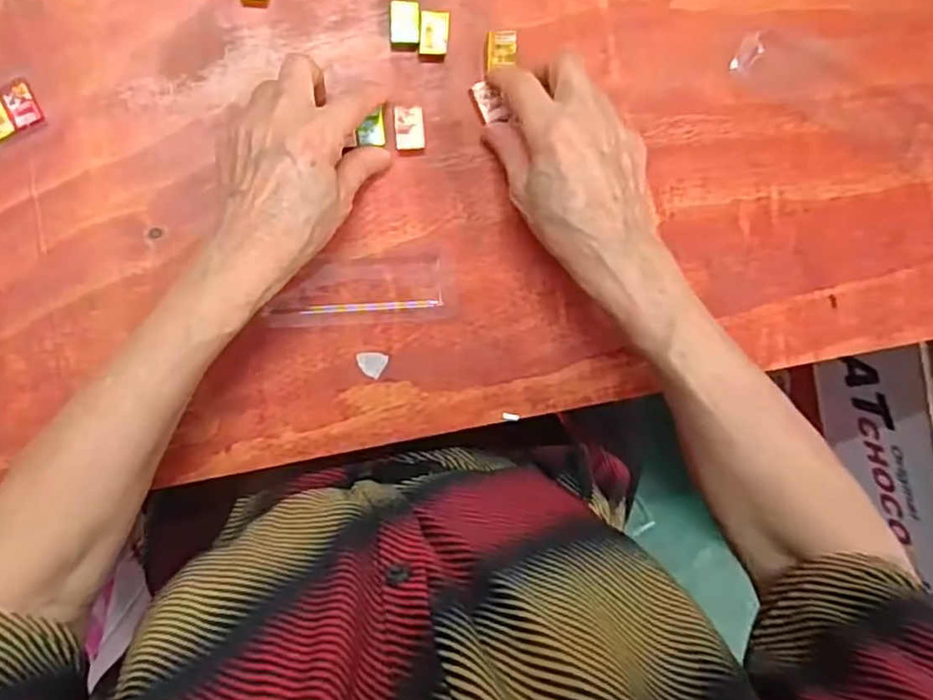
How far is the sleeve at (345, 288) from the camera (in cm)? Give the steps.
Edge pixels: (269, 306), (447, 291)
Real size: about 10.8 cm
Apparent size = sqrt((447 - 269)^2 + (306 - 291)^2) = 179 px
Focal length: about 660 px
Distance = focal length * real size / apparent size = 660 * 10.8 / 179 = 39.8 cm
